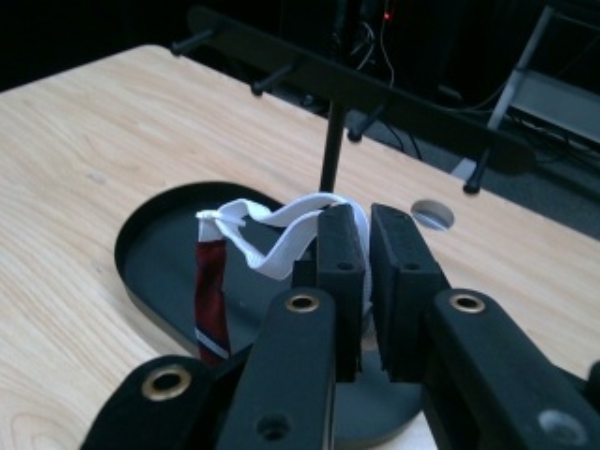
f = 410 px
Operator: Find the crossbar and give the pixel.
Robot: (353,89)
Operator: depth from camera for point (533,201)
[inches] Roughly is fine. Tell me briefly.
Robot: 59 in or so.
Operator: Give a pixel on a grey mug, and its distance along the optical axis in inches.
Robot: I can't spot any grey mug.
